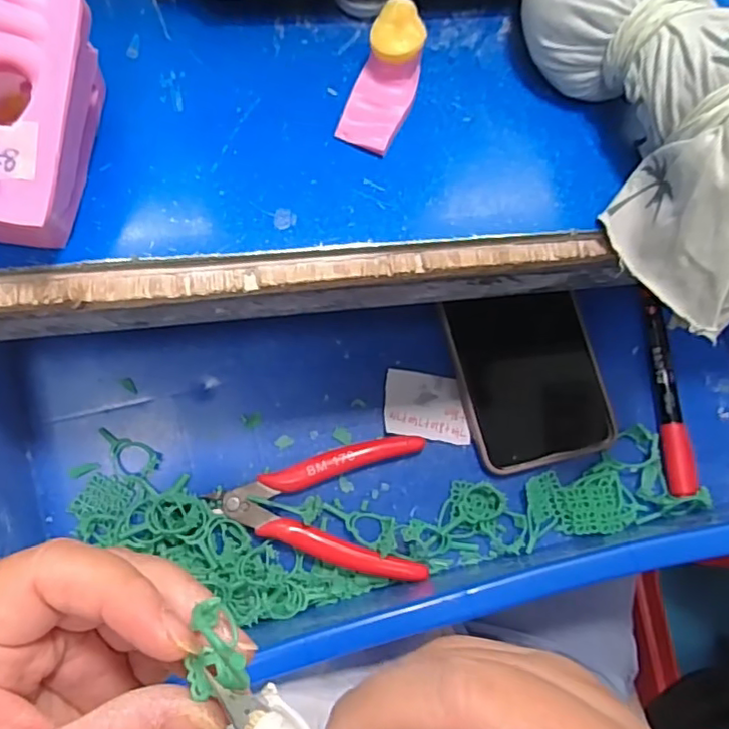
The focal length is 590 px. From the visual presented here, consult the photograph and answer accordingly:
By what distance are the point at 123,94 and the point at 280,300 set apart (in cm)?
9.5

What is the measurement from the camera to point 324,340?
13.46 inches

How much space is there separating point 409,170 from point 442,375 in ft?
0.496

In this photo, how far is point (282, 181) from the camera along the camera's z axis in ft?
0.702

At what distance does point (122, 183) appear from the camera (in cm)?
20.2

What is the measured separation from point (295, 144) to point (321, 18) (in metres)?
0.056

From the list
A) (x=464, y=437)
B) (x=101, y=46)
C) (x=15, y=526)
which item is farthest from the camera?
(x=464, y=437)

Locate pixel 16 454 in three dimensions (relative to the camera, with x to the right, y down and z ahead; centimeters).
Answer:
(-18.5, 4.8, 28.4)

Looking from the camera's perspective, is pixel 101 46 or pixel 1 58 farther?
pixel 101 46

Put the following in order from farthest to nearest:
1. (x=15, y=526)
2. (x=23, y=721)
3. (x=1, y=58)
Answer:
(x=15, y=526)
(x=1, y=58)
(x=23, y=721)

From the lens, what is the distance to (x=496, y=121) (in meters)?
0.234

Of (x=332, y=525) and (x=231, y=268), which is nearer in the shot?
(x=231, y=268)

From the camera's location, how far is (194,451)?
12.54 inches

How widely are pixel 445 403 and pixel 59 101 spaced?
0.814ft

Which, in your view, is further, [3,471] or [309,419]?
[309,419]

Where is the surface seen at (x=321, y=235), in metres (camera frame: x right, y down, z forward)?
(-0.017, -0.045, 0.210)

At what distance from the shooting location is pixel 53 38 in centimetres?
16.2

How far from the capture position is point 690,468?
1.151 ft

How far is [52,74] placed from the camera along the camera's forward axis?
16.4 cm

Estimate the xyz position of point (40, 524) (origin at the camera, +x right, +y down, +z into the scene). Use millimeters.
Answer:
(-176, 87, 291)

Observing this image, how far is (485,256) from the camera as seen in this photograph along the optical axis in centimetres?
22.4

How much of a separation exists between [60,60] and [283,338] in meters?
0.192

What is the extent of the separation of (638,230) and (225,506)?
226 mm
